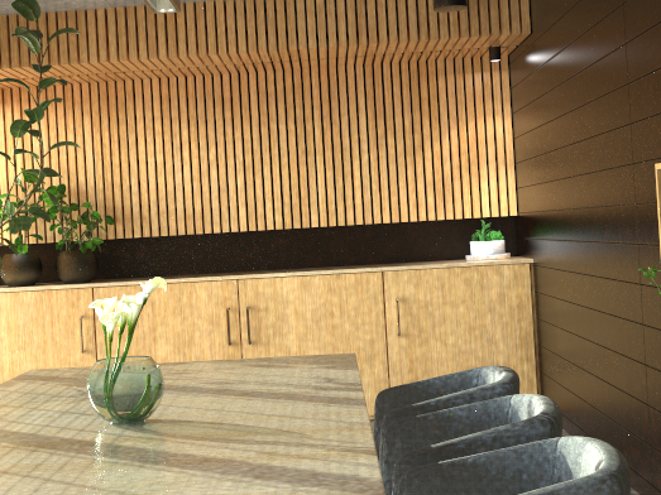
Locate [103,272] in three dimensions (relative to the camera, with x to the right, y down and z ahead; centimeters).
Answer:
(-210, 23, 1023)

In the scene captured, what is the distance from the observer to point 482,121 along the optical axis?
32.9 ft

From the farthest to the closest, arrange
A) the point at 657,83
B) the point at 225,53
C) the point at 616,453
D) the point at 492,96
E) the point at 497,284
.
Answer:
1. the point at 492,96
2. the point at 497,284
3. the point at 225,53
4. the point at 657,83
5. the point at 616,453

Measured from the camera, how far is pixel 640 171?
6.10 meters

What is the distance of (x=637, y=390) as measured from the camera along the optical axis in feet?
21.1

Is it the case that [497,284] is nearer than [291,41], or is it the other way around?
[291,41]

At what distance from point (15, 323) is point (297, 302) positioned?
7.91 ft

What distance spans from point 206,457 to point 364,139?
266 inches

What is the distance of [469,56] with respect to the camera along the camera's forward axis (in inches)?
390

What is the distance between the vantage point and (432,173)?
33.5 feet

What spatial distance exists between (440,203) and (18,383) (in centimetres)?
520

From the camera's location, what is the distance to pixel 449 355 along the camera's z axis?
945 cm

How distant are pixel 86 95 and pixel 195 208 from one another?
4.69ft

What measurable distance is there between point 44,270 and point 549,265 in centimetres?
456

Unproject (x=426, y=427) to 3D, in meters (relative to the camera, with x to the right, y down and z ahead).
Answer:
(0.38, 0.72, 4.53)

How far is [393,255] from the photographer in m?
10.2

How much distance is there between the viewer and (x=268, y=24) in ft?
29.1

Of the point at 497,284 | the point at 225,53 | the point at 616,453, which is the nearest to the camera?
the point at 616,453

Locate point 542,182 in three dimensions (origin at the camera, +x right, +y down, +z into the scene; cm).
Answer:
(164, -51, 881)

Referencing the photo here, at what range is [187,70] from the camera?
31.5 ft

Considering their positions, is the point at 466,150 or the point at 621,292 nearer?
the point at 621,292

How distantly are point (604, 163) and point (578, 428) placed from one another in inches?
85.9
